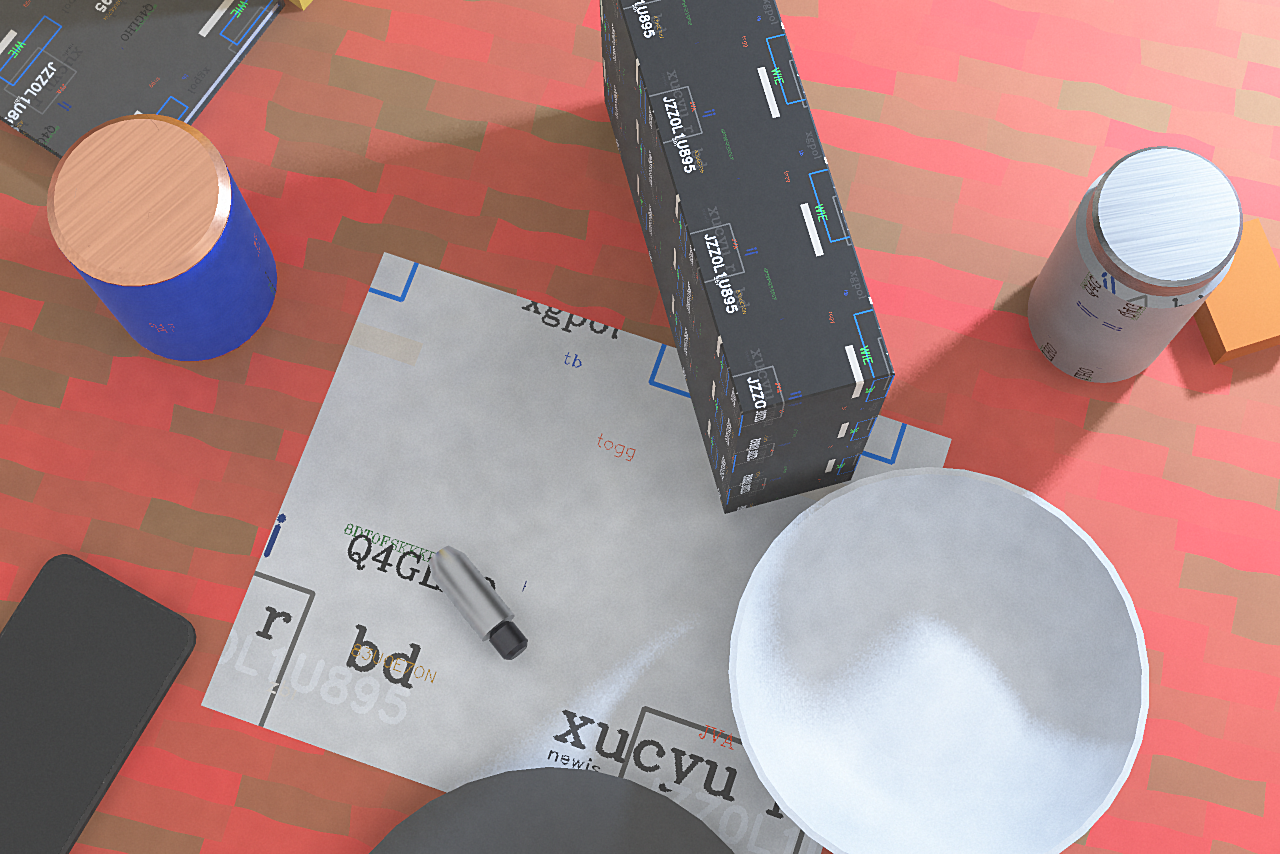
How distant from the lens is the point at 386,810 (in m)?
0.83

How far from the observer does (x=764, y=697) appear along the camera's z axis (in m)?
0.82

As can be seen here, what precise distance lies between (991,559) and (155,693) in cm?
36.1

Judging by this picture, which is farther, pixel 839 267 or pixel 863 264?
pixel 863 264

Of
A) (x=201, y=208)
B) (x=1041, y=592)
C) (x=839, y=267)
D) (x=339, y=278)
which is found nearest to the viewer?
(x=839, y=267)

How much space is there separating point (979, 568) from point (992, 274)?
13.9 centimetres

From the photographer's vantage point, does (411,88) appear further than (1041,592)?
Yes

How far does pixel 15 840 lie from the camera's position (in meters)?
0.82

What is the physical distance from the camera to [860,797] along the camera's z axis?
0.82m

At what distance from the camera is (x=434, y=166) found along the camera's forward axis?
2.971 feet

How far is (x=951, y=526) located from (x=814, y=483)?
61mm

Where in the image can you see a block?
[1244,301]

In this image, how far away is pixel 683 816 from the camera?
81.2 cm

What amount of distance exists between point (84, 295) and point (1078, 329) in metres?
0.44

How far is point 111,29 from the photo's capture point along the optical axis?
914 millimetres

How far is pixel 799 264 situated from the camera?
0.72 m

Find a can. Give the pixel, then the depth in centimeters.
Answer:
(163,236), 78.0 centimeters

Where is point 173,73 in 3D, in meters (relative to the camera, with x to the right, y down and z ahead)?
(-0.216, -0.163, 0.908)

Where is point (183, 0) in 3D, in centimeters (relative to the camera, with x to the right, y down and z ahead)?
(-21.3, -19.9, 91.7)
